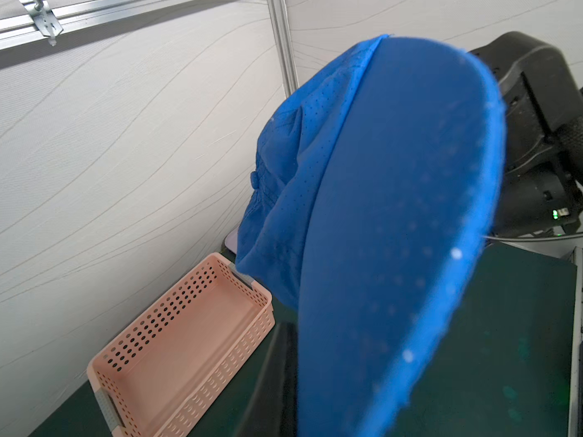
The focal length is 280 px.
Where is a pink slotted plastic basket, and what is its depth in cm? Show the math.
Position in the image: (159, 375)
Endpoints: (142, 313), (219, 393)
Apparent size = √((219 − 142)² + (393 − 313)²) = 111 px
True size ≈ 21.5 cm
Depth = focal length × true size ÷ apparent size = 280 × 21.5 ÷ 111 = 54.2 cm
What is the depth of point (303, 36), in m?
0.732
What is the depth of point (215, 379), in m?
0.467
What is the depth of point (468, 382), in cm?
45.1
